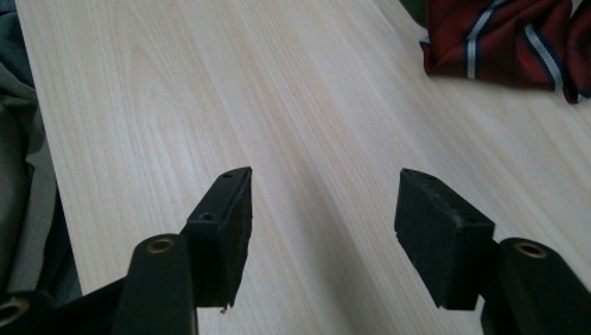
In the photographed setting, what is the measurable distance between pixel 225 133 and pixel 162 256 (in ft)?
0.374

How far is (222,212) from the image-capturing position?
0.074 metres

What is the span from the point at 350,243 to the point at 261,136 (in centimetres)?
7.4

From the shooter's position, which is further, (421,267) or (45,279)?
(45,279)

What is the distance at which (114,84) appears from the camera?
0.187 m

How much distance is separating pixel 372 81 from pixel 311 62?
3.7 cm

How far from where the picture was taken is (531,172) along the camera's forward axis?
15.0cm

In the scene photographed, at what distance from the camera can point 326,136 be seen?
16.5cm

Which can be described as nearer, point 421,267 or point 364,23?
point 421,267

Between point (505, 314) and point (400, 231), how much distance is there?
44 millimetres

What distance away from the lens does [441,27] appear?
153 mm

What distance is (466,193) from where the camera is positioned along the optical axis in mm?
150

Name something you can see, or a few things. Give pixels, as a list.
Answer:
- striped tie [509, 42]

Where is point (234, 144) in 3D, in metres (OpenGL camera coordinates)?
(-0.033, 0.013, -0.169)

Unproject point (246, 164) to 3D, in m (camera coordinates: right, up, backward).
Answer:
(-0.027, 0.002, -0.165)

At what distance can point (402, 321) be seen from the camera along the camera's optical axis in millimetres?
138

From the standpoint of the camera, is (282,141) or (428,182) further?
(282,141)

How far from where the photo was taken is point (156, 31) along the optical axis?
19.5cm
